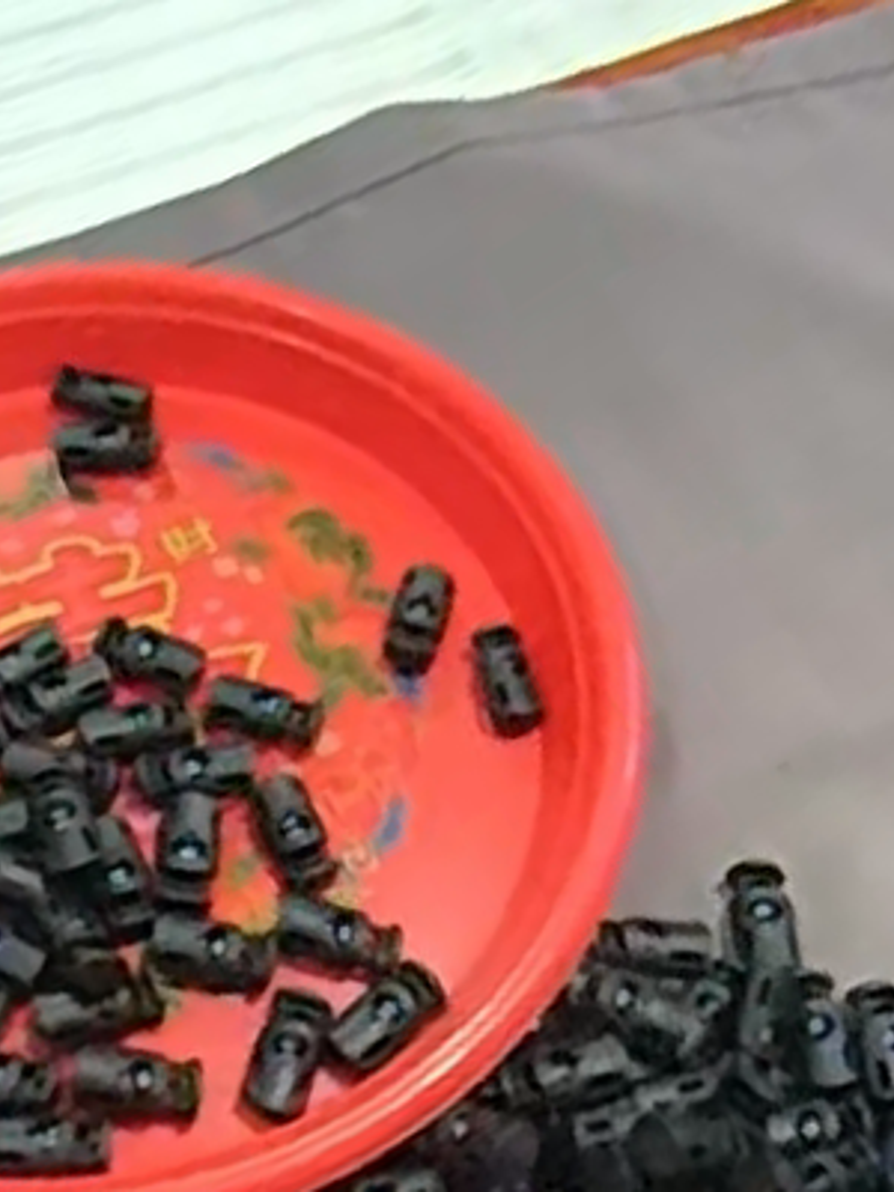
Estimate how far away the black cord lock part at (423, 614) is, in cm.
45.2
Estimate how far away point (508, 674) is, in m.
0.44
